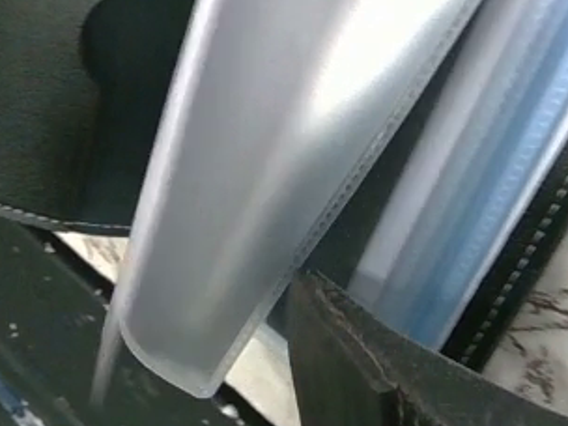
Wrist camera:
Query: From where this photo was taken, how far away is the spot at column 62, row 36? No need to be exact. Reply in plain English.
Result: Seen from the camera, the spot at column 62, row 36 lies at a depth of 16 cm.
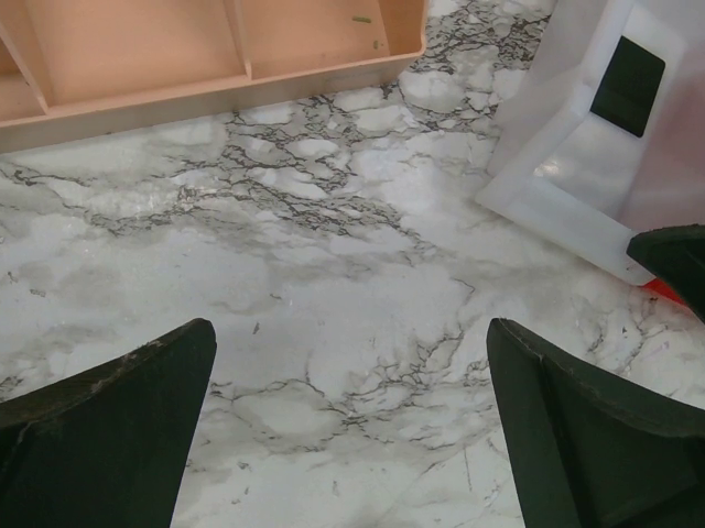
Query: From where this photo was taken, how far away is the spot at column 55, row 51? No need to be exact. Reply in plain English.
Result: Seen from the camera, the spot at column 55, row 51 lies at a depth of 22 cm.
